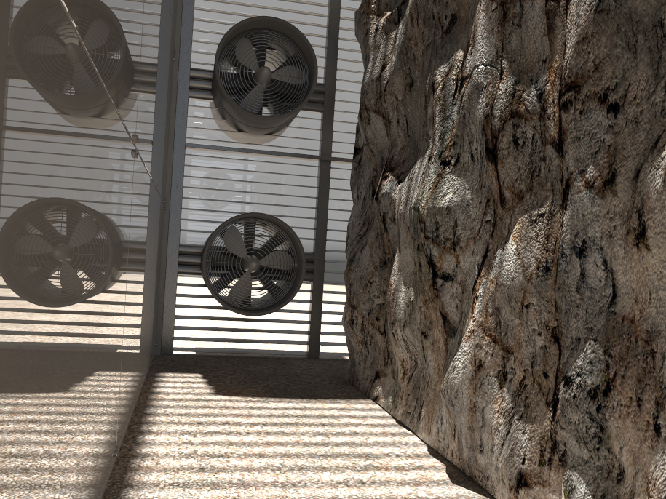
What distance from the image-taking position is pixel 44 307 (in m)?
2.14

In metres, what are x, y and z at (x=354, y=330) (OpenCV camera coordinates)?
(0.30, 1.10, 8.76)

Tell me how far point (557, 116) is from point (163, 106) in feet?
18.6

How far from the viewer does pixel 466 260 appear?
5.76 meters

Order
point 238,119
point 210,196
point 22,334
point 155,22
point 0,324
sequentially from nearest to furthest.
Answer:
point 0,324 < point 22,334 < point 155,22 < point 238,119 < point 210,196

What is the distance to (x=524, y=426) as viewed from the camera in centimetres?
457

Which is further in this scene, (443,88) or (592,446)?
(443,88)

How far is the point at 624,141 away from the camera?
3.77 metres

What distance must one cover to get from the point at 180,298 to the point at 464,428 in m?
6.97

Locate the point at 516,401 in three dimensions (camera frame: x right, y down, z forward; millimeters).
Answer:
(1344, 1118, 4735)

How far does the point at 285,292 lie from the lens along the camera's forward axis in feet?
35.2

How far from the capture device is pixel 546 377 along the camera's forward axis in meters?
4.51

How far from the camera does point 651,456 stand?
3439 mm

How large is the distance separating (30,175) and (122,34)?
7.25 ft

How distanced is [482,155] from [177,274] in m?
6.92

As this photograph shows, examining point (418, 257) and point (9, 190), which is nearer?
point (9, 190)

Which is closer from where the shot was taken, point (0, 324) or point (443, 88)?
point (0, 324)

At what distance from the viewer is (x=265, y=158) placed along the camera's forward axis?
11.5 meters

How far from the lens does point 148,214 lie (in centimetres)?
698

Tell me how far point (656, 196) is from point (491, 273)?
6.15 ft

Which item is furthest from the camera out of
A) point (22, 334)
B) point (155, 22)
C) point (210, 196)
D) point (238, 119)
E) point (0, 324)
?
point (210, 196)

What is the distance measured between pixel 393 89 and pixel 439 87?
4.98 ft

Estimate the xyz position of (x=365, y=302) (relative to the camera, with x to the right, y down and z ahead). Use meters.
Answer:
(0.43, 0.70, 8.54)
